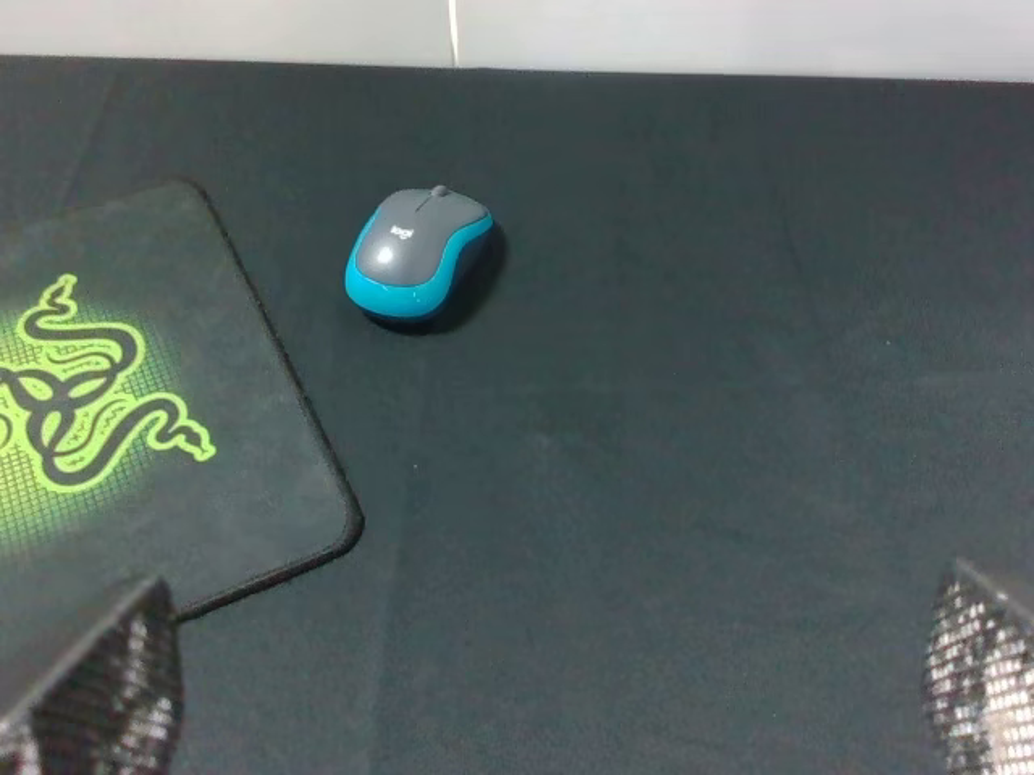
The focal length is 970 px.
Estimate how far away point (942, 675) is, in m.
0.12
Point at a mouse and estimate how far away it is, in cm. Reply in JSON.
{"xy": [422, 241], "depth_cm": 48.8}
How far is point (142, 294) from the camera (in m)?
0.52
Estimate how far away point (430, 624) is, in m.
0.40
